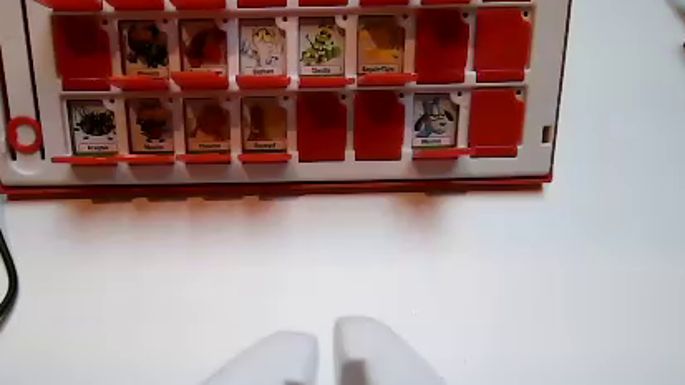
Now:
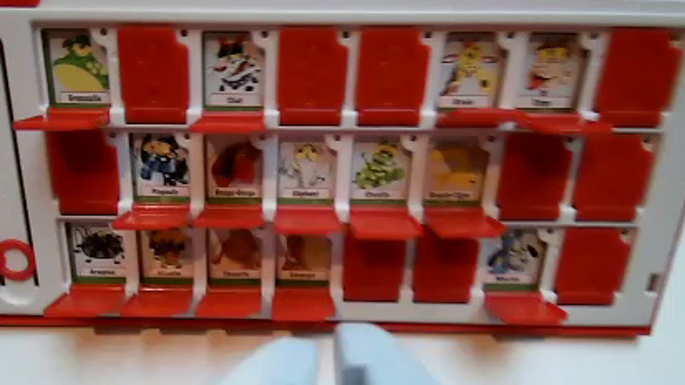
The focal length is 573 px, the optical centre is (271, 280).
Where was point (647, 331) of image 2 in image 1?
[548, 178]
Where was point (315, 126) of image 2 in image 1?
[267, 8]
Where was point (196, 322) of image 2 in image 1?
[177, 188]
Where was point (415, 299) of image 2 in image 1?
[357, 158]
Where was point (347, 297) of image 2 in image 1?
[302, 158]
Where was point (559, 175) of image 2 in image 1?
[461, 45]
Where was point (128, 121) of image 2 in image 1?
[117, 9]
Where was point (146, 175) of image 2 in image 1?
[133, 59]
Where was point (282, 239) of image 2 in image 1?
[246, 112]
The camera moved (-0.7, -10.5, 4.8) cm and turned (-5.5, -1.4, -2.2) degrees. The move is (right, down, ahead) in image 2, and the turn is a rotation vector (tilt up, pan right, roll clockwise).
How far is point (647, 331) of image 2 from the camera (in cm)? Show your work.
Same point in image 1: (548, 178)
Lens distortion: small
With the camera's turn undone = (548, 178) rotated by (5.5, 1.4, 2.2) degrees = (577, 130)
Shift in y = 130 - 331 = -201 px
Pixels from centre = 130 - 280 = -150 px
Depth = (focal length * move down - pixels from centre * move ahead) / shift = (573 * (-10.5) - (-150) * 4.8) / (-201) = (-6016.5 - (-720)) / (-201) = -5296.5 / (-201) = 26.4 cm
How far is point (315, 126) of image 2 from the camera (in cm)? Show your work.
Same point in image 1: (267, 8)
Lens distortion: small
With the camera's turn undone = (267, 8) rotated by (5.5, 1.4, 2.2) degrees = (293, -63)
Shift in y = -63 - 126 = -189 px
Pixels from centre = -63 - 280 = -343 px
Depth = (focal length * move down - pixels from centre * move ahead) / shift = (573 * (-10.5) - (-343) * 4.8) / (-189) = (-6016.5 - (-1646.4)) / (-189) = -4370.1 / (-189) = 23.1 cm
